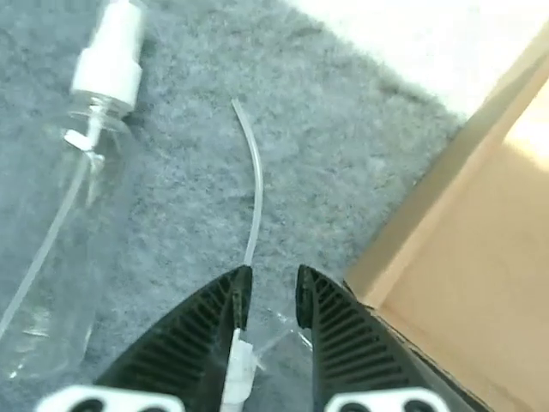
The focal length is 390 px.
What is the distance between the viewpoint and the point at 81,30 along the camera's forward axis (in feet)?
0.550

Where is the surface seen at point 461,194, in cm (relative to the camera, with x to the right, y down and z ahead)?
(7.3, -0.5, 15.9)

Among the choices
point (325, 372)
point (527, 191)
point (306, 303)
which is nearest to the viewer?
point (325, 372)

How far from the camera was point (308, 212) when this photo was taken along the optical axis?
163mm

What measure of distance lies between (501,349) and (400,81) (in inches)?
4.65

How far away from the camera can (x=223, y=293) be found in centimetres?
10.5

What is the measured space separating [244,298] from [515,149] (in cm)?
12.6

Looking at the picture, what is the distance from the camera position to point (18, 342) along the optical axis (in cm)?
16.9

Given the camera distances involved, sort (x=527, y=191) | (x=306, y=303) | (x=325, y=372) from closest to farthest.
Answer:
(x=325, y=372), (x=306, y=303), (x=527, y=191)

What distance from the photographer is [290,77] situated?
16.4cm

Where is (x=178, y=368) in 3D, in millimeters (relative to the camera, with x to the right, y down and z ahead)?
(-22, 34, 81)

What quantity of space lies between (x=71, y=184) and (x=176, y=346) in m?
0.113

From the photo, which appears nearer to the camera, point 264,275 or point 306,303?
point 306,303

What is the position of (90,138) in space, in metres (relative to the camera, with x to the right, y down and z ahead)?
(-0.070, -0.025, 0.141)

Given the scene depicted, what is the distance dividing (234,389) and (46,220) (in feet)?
0.353

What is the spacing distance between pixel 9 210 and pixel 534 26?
0.776ft

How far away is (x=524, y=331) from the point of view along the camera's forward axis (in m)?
0.159

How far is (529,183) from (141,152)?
0.162m

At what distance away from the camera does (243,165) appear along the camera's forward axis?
0.540ft

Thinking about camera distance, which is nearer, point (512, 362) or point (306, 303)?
point (306, 303)

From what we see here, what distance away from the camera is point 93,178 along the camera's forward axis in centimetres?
16.7

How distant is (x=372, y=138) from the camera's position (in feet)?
0.533

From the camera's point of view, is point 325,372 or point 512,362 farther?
point 512,362
